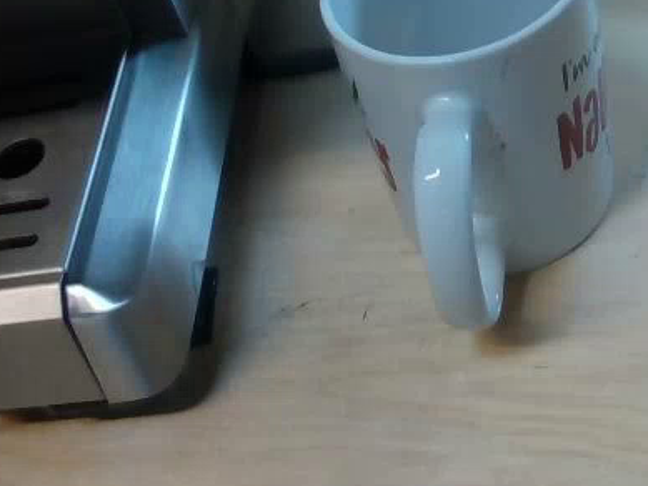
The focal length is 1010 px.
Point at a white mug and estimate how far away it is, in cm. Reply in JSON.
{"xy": [475, 74], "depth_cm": 27.3}
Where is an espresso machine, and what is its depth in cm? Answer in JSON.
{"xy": [79, 95], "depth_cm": 34.9}
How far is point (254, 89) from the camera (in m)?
0.426
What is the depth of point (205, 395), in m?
0.345
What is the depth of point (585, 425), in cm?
30.9
